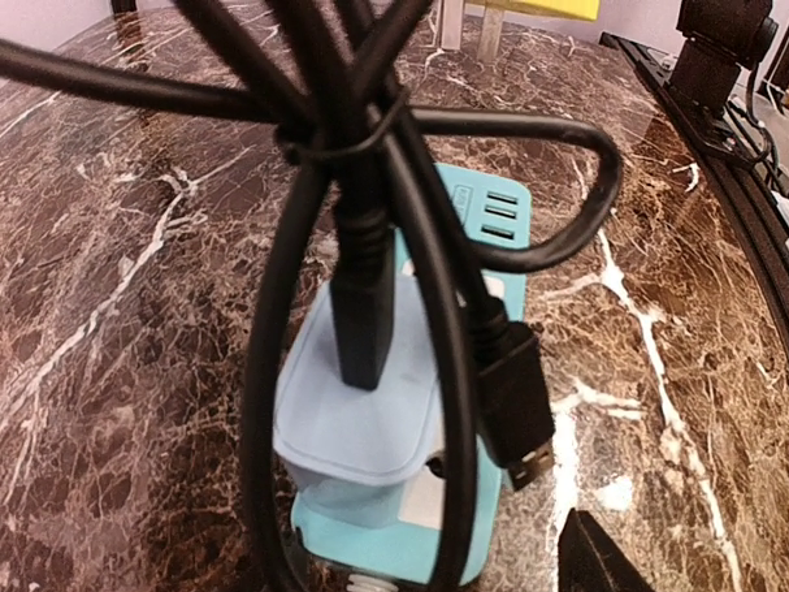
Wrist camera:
* **the black connector at pixel column 515, row 413 from gripper fingertips:** 4.2 cm
* **lateral move to align with the pale blue adapter at pixel column 356, row 448:** left: 1.0 cm
* **Up or down in image to aim the fingers at the pale blue adapter at pixel column 356, row 448:** up
